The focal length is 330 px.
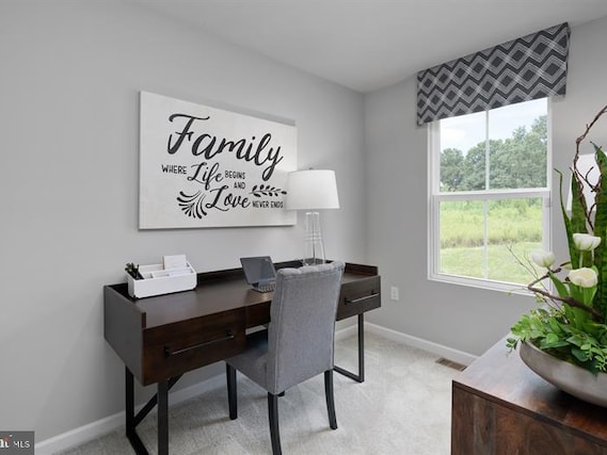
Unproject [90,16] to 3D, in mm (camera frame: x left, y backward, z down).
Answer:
(1114, -1701, -1103)

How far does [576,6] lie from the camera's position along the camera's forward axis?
74.8 inches

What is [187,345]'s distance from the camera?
1376 millimetres

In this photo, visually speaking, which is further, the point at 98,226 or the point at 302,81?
the point at 302,81

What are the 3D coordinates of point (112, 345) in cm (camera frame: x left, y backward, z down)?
(97, -165, 60)

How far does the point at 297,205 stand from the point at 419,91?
1.53m

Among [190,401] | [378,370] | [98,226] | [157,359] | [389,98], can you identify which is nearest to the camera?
[157,359]

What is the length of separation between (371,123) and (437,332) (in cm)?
202

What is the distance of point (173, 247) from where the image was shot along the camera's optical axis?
201 centimetres

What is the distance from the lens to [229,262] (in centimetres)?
226

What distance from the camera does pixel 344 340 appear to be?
3045 mm

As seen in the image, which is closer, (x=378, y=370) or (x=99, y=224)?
(x=99, y=224)

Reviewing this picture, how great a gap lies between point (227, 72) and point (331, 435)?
7.62ft

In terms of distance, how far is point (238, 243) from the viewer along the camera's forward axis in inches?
90.8

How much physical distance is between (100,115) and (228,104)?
2.61ft

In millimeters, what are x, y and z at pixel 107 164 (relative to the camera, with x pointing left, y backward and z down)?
(1065, -1768, -342)

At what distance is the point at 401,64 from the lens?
2641 millimetres

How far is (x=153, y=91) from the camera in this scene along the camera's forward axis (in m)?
1.91

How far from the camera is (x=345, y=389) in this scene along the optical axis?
2.21 m

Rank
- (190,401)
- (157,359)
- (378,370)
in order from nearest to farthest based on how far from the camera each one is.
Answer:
(157,359) → (190,401) → (378,370)

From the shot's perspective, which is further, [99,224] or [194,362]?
[99,224]

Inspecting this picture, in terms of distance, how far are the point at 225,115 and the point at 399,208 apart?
1.72 metres

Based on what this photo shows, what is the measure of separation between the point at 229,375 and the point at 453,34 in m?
2.62
